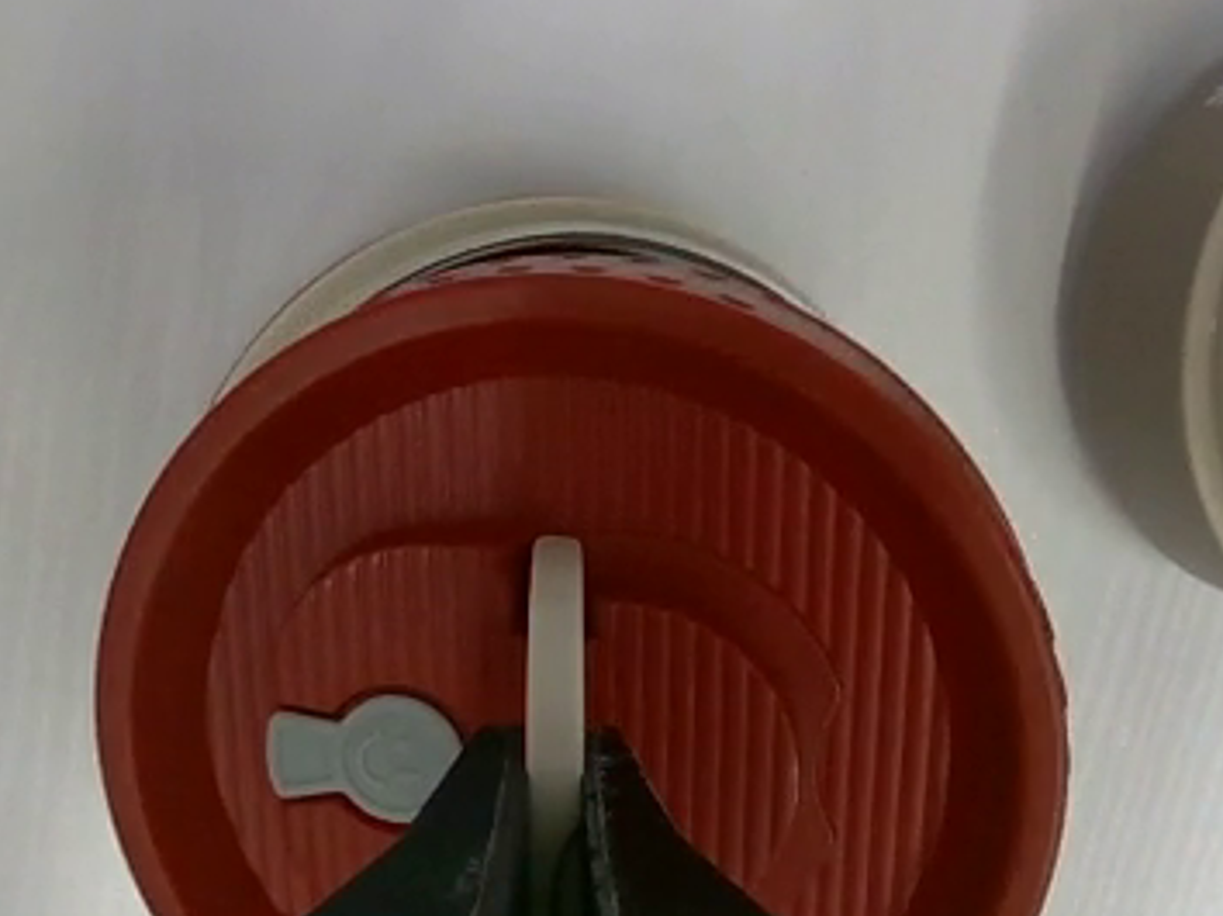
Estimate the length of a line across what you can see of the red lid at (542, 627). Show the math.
Real span ≈ 10.5 cm
Edge pixels: (112, 604), (1050, 656)
Span in pixels = sqrt((1050 - 112)^2 + (656 - 604)^2) = 939 px
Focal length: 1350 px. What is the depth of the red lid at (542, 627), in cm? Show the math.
Distance = focal length * real span / span in pixels = 1350 * 10.5 / 939 = 15.1 cm
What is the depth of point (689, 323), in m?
0.14
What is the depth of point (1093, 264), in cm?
25.0
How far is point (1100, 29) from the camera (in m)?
0.24
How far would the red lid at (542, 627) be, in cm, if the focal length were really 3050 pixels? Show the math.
Distance = focal length * real span / span in pixels = 3050 * 10.5 / 939 = 34.1 cm
